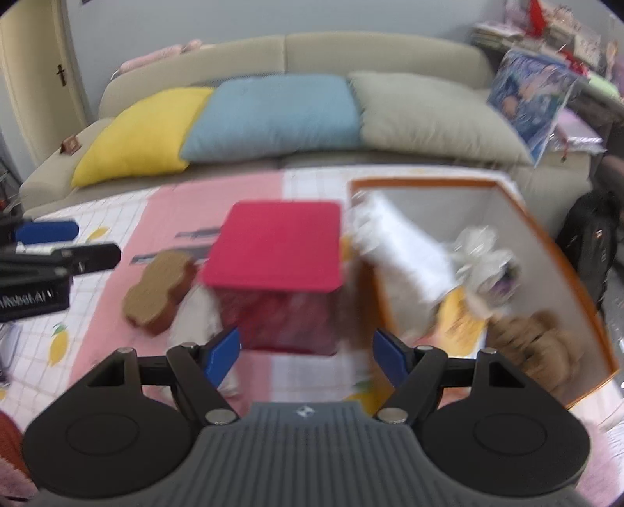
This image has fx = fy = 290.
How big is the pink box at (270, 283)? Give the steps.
Actual size ≈ 15.5 cm
Edge pixels: (266, 349), (277, 201)
Size in the image = √((277 - 266)² + (349 - 201)²) = 148 px
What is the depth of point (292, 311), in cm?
25.4
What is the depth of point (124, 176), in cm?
67.5
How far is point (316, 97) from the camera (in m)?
0.621
